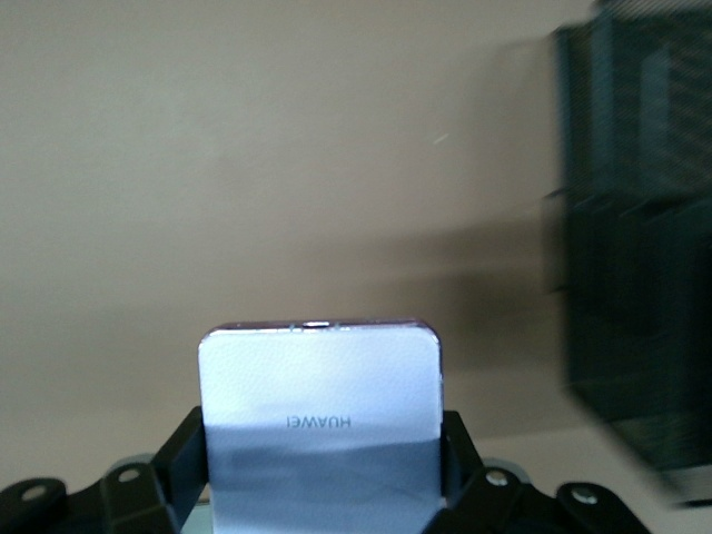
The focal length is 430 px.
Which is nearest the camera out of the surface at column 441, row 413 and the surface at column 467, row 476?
surface at column 467, row 476

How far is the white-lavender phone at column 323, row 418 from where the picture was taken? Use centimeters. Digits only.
13.6

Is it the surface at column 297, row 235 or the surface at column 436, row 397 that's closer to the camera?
surface at column 436, row 397

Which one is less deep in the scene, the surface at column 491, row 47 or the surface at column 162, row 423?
surface at column 491, row 47

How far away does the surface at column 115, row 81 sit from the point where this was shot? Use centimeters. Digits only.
35.8

